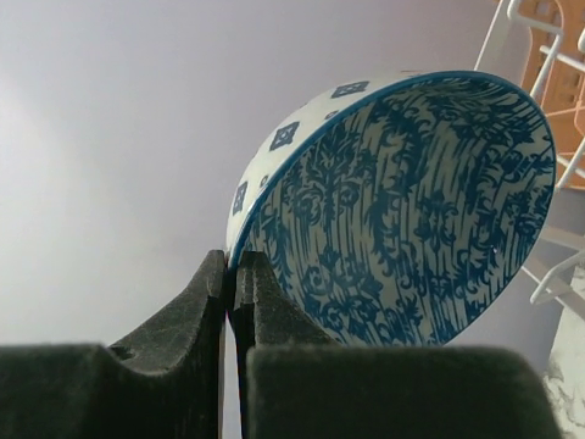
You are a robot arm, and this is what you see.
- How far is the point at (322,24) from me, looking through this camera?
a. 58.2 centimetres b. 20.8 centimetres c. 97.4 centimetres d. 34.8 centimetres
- a. 58.2 centimetres
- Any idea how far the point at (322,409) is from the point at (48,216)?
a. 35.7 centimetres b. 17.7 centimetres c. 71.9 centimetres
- c. 71.9 centimetres
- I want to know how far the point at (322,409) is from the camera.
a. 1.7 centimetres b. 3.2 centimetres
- b. 3.2 centimetres
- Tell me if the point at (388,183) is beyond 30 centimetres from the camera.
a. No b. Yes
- a. No
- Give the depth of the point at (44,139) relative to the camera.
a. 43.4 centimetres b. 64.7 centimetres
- b. 64.7 centimetres
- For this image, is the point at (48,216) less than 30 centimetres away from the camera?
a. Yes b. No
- b. No
